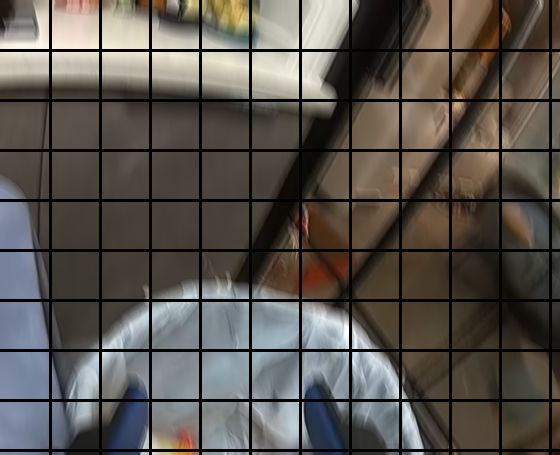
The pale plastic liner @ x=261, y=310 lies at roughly 32 centimeters from the camera.
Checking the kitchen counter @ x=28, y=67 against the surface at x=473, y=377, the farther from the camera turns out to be the surface at x=473, y=377.
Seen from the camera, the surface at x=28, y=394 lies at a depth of 18 centimeters.
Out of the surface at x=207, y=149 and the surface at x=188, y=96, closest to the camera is the surface at x=188, y=96.
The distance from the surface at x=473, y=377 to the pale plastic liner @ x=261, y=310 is 53 centimeters.
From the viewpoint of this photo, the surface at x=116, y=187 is 64 centimeters away.
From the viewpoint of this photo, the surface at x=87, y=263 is 71 centimeters away.
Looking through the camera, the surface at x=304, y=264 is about 110 centimeters away.
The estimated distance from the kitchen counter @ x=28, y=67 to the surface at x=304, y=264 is 85 centimeters.
